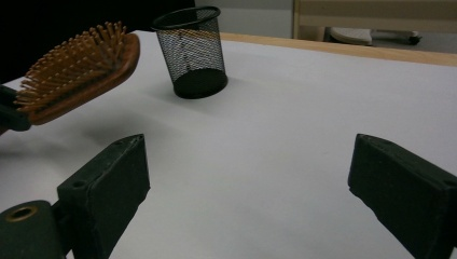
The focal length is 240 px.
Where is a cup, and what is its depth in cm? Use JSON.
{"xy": [185, 28], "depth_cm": 26.7}
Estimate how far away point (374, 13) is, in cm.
116.0
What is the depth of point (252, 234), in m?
0.17
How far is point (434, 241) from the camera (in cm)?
6.3
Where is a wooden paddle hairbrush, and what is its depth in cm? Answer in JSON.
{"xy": [89, 64], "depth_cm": 21.9}
